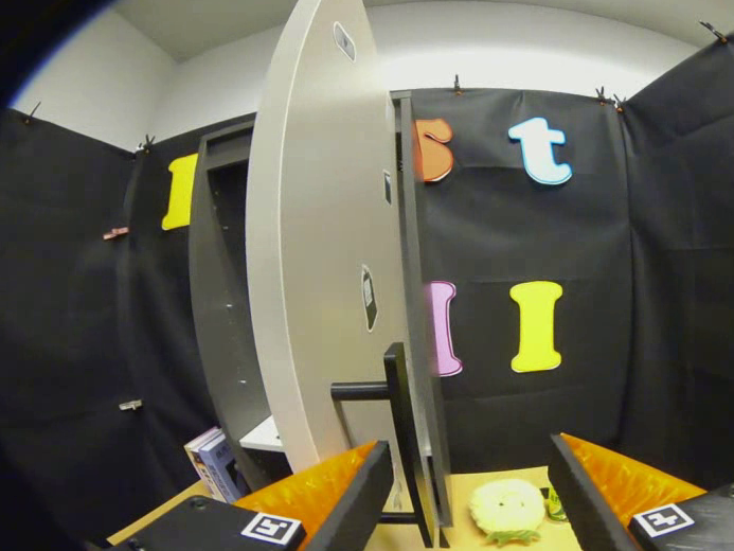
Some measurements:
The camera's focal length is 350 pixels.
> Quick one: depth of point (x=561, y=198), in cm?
91.7
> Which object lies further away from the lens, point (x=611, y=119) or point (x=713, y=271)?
point (x=611, y=119)
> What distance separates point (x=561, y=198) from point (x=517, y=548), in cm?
107.2
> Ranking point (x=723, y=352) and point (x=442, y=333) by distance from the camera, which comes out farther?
point (x=442, y=333)
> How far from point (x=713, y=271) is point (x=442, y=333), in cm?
79.3
